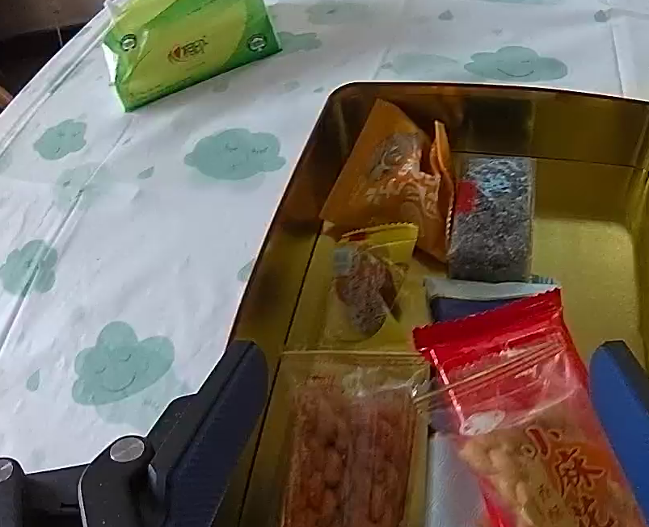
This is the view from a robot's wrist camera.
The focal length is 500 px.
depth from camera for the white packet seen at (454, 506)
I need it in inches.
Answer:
That's 6.2 inches.
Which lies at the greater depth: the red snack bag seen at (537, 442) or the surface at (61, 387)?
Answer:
I'd go with the surface at (61, 387).
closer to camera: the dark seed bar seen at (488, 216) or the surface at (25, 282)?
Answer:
It looks like the dark seed bar seen at (488, 216) is nearer.
